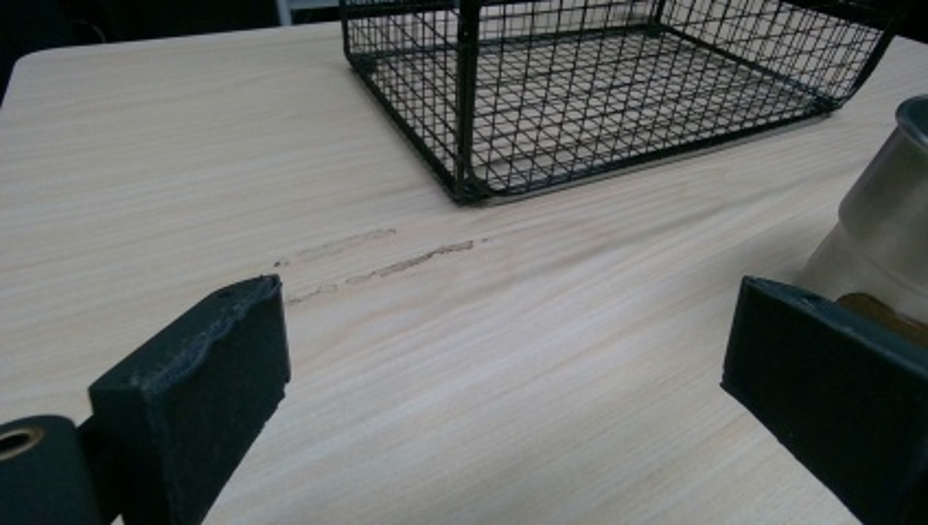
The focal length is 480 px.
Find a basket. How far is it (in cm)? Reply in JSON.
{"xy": [613, 90], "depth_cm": 36.3}
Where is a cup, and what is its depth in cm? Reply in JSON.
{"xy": [891, 219], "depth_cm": 15.2}
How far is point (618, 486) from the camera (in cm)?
14.5
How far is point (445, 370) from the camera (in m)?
0.172
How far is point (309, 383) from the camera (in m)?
0.166
